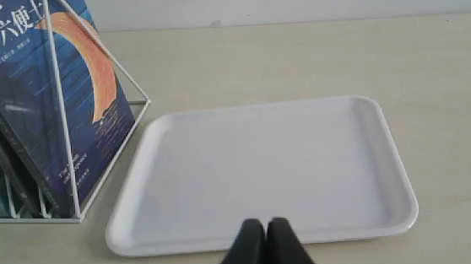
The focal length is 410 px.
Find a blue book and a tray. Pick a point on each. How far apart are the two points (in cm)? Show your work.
Blue book: pixel (24, 80), depth: about 34.2 cm
Tray: pixel (270, 164), depth: about 40.8 cm
Gap in the image plane: about 21.3 cm
Depth gap = 40.8 - 34.2 = 6.6 cm
Straight-line distance = sqrt(gap in the image plane^2 + depth gap^2) = sqrt(21.3^2 + 6.6^2) = 22.3 cm
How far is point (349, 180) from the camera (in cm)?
37.9
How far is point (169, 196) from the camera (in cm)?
39.1
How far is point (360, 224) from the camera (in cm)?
34.1
